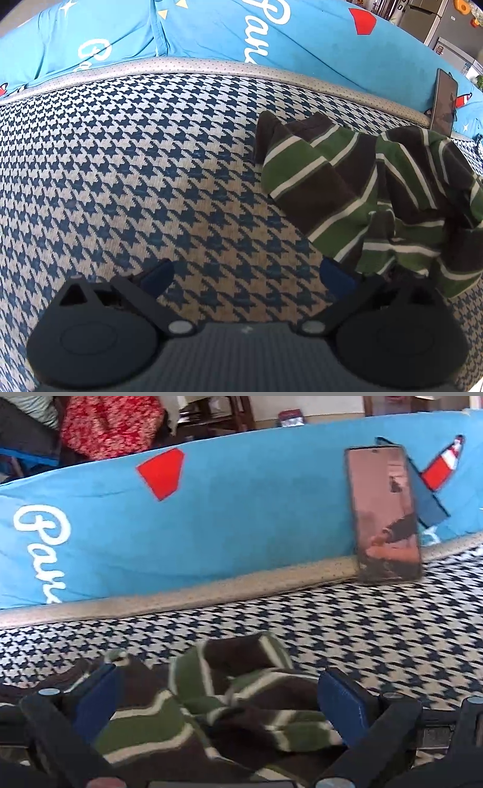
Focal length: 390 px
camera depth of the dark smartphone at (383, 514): 41.6cm
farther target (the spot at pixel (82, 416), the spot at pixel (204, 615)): the spot at pixel (82, 416)
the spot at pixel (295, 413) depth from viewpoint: 351.8cm
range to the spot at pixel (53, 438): 132.7cm
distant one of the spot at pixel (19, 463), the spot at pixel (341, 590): the spot at pixel (19, 463)
